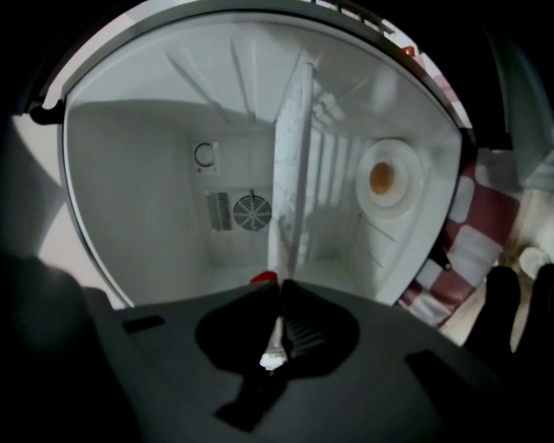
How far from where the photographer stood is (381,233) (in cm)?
21.9

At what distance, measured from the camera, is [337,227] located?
32.9 centimetres

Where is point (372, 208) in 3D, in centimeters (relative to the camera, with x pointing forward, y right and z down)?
(23.1, 18.9, -2.0)

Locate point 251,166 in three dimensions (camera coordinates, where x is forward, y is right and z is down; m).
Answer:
(0.239, -0.054, -0.101)

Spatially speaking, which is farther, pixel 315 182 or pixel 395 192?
pixel 315 182

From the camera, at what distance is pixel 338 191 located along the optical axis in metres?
0.289

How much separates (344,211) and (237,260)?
1.005ft

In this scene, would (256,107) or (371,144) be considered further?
(371,144)

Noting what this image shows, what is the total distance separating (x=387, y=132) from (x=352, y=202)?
0.172m

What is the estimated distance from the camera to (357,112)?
121mm

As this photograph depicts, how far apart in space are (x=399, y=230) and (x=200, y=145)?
39.3 centimetres

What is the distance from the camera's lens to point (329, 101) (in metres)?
0.108

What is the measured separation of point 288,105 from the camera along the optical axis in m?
0.114

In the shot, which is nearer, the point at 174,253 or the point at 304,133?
the point at 304,133

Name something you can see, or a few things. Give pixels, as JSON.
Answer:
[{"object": "strawberry", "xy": [264, 277]}]

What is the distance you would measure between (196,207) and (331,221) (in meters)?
0.319

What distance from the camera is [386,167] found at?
0.594 feet

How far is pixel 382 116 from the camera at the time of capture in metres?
0.113
